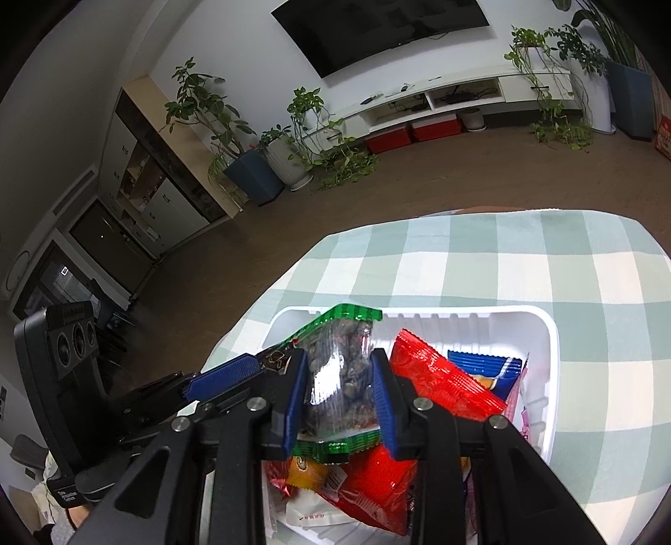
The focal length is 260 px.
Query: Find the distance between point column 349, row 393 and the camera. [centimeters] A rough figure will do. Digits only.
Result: 10
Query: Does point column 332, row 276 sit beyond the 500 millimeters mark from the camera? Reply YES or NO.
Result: NO
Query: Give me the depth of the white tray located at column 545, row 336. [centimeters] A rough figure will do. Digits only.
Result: 13
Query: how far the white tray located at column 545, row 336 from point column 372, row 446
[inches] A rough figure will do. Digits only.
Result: 5
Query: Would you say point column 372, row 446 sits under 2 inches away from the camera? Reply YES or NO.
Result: NO
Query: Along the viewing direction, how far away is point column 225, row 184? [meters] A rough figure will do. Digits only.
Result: 2.41
